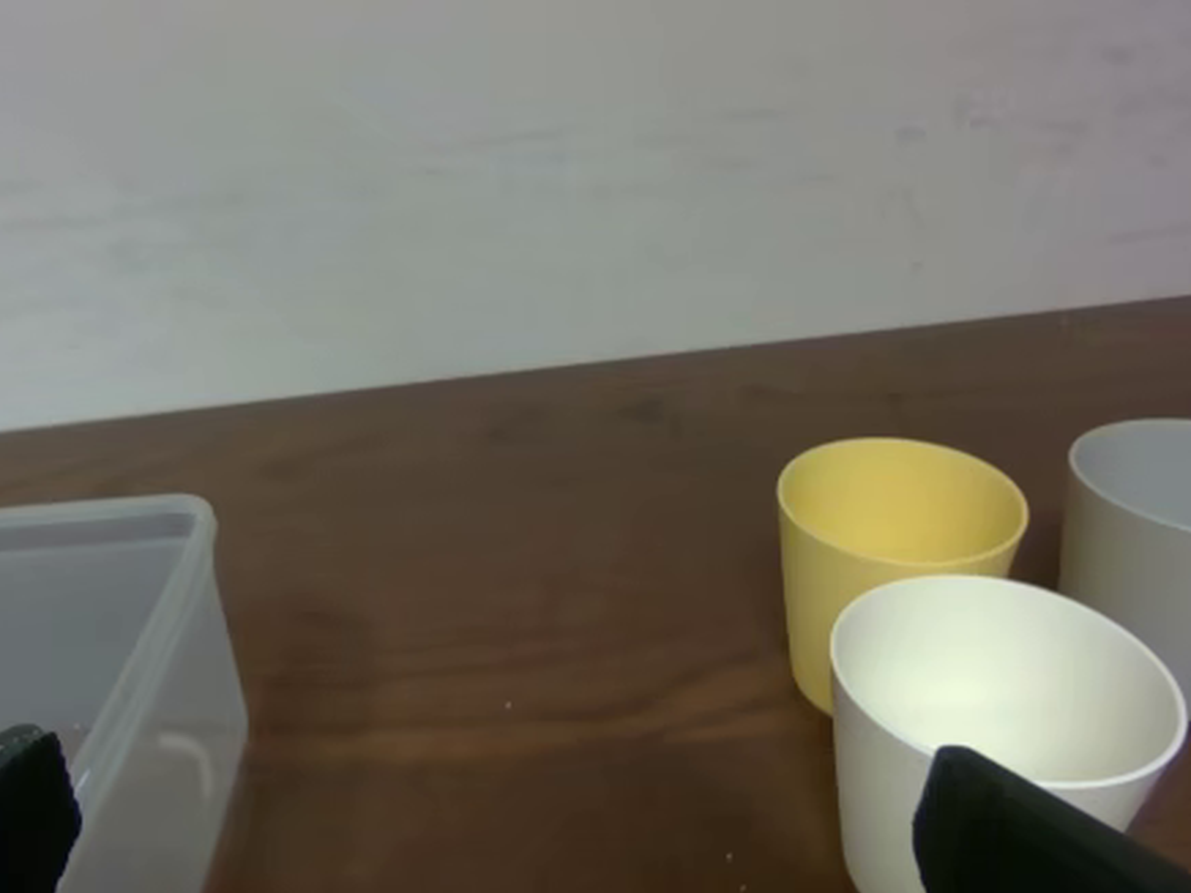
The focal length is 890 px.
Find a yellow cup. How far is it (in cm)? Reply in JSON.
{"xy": [900, 506], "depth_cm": 31.0}
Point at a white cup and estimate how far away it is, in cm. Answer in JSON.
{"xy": [984, 667], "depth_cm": 24.5}
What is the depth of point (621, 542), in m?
0.42
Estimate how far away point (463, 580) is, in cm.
41.3
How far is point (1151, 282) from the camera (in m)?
0.58
